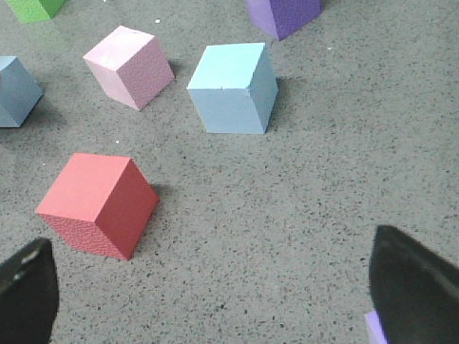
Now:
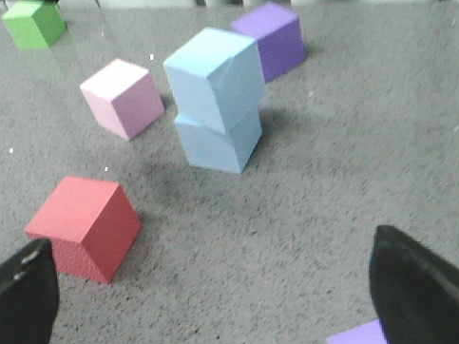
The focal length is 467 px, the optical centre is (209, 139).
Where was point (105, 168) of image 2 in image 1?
[117, 141]
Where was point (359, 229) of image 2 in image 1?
[392, 190]
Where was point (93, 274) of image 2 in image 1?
[111, 251]
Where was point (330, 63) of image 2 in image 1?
[349, 13]
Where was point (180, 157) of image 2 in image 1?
[193, 124]
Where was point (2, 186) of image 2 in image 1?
[13, 166]
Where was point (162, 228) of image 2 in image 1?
[180, 200]
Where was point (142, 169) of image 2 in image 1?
[154, 140]
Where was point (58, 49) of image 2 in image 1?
[60, 20]
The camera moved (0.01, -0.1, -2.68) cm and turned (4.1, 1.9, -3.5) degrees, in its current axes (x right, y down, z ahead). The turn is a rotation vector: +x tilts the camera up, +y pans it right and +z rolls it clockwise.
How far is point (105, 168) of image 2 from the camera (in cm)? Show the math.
Match in image 1: (117, 141)
Lens distortion: small
Corrected for the turn = (117, 141) rotated by (-4.1, -1.9, 3.5) degrees = (100, 168)
Parallax in x = 100 - 105 = -5 px, too small to triangulate
Estimated depth ≈ 51.3 cm
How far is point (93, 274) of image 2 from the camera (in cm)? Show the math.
Match in image 1: (111, 251)
Lens distortion: small
Corrected for the turn = (111, 251) rotated by (-4.1, -1.9, 3.5) degrees = (85, 281)
Parallax in x = 85 - 93 = -8 px, too small to triangulate
Estimated depth ≈ 39.5 cm
